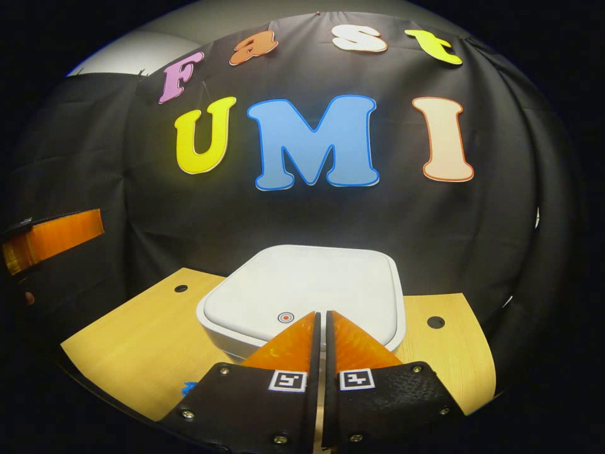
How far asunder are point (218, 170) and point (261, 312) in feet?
2.15

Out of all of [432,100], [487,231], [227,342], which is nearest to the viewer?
[227,342]

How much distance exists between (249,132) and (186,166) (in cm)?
32.4

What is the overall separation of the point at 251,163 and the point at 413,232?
0.60m

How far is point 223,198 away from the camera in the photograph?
709 mm

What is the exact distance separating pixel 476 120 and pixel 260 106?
2.472 ft

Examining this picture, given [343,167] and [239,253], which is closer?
[343,167]

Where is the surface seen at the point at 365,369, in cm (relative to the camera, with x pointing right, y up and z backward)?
(2.5, -7.0, -6.3)

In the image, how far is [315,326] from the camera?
123 millimetres

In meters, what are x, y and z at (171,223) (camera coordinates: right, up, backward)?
(-0.615, 0.022, -0.807)

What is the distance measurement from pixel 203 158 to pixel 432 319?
103.5 centimetres

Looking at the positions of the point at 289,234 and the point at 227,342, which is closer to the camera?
the point at 227,342

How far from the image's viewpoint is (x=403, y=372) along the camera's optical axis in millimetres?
56

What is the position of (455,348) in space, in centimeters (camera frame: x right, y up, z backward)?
(40.3, -37.7, -33.2)

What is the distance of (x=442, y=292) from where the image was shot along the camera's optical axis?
656mm

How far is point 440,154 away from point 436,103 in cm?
20.8

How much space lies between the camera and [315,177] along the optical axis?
0.60 m

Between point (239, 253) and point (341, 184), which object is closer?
point (341, 184)

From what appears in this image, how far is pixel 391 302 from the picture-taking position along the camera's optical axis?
0.18 meters

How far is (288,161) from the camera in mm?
598

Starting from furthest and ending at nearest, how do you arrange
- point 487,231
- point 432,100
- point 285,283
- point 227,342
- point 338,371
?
point 487,231
point 432,100
point 285,283
point 227,342
point 338,371

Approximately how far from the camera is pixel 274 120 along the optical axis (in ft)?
1.83

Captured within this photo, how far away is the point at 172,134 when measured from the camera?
67.1cm
